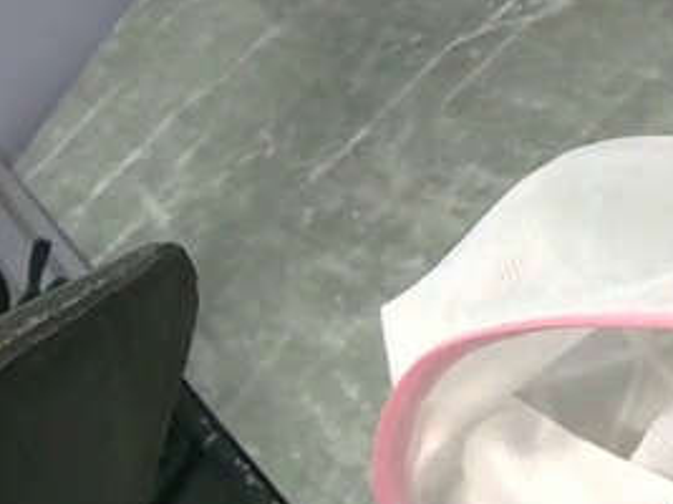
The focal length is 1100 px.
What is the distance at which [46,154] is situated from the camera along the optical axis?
0.80 metres

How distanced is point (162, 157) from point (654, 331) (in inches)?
16.68

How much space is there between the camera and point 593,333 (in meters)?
0.35

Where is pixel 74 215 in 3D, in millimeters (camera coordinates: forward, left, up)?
(740, 162, 25)

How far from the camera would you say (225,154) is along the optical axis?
650 millimetres

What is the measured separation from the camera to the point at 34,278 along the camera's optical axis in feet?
2.20

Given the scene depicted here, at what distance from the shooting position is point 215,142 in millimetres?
664

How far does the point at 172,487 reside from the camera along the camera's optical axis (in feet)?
1.82

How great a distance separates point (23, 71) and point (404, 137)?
1.306 feet

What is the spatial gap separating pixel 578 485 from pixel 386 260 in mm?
196

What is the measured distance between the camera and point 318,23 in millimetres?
644

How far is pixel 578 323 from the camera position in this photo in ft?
1.07

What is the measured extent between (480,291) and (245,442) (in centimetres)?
18.1

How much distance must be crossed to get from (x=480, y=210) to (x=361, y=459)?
0.12 m

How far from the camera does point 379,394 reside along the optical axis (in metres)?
0.49

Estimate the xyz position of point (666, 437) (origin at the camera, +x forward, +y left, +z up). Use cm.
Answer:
(31.5, -9.7, -5.5)

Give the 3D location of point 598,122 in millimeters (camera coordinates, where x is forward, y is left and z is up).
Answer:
(461, -114, 56)

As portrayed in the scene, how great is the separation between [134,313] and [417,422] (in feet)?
0.86
